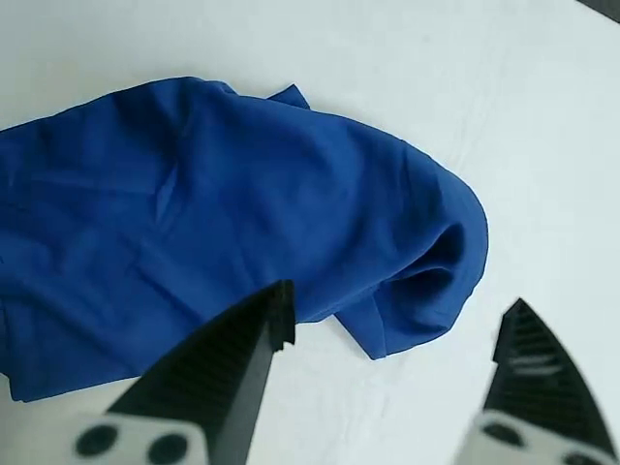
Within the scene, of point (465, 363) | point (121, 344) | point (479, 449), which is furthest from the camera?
point (465, 363)

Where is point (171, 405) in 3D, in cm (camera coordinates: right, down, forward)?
(-2.8, 3.3, 8.4)

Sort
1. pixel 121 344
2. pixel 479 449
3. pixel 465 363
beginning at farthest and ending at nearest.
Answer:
pixel 465 363 > pixel 121 344 > pixel 479 449

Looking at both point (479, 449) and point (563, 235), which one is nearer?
point (479, 449)

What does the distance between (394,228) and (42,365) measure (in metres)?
0.214

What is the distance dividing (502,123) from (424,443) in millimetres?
218

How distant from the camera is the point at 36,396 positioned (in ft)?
0.792

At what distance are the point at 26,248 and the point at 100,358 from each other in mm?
73

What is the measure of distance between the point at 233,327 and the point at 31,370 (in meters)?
0.198

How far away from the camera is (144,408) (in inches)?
3.23

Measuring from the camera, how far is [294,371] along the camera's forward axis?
271 millimetres

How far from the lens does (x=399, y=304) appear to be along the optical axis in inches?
10.75

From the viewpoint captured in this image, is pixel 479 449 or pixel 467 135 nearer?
pixel 479 449

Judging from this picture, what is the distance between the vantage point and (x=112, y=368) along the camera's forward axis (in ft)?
0.813

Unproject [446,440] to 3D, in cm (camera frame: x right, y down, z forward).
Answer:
(8.4, 13.6, 28.8)

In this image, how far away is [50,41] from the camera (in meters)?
0.250

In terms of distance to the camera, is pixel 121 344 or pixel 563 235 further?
pixel 563 235

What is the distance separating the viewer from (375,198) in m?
0.266

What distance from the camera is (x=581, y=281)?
305 mm

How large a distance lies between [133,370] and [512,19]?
328mm

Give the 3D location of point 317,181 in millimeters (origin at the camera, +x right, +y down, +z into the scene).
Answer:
(-1, -31, 262)

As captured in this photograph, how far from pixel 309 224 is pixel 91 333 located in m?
0.137

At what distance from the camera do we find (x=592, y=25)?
0.307 meters
